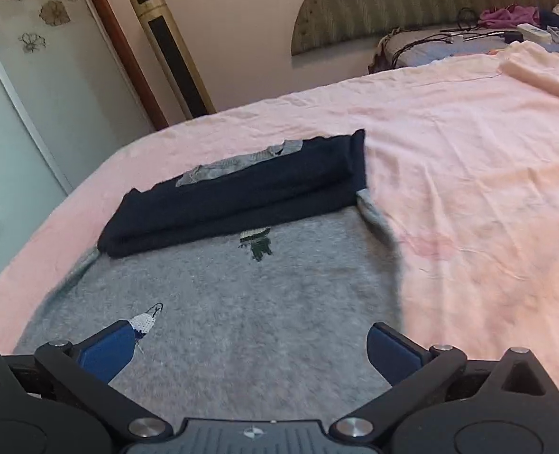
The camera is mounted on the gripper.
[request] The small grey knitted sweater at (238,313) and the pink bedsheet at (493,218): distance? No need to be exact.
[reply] My estimate is 24 cm.
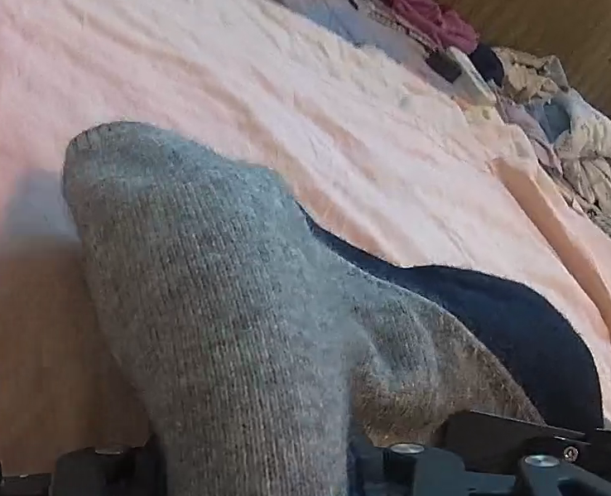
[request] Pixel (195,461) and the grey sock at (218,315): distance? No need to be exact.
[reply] My estimate is 3 cm.
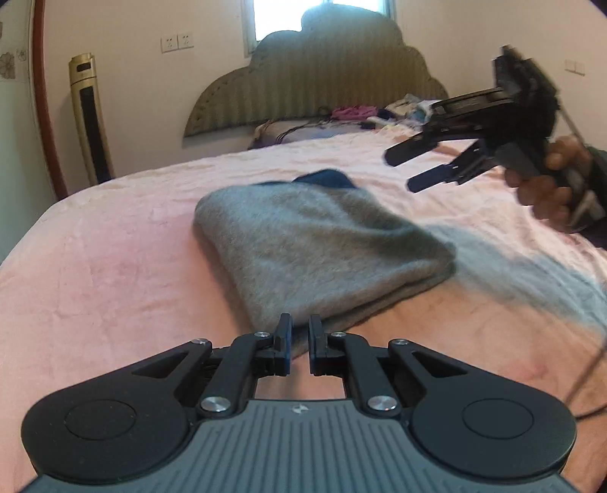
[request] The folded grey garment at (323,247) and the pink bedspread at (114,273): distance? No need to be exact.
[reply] My estimate is 24 cm.
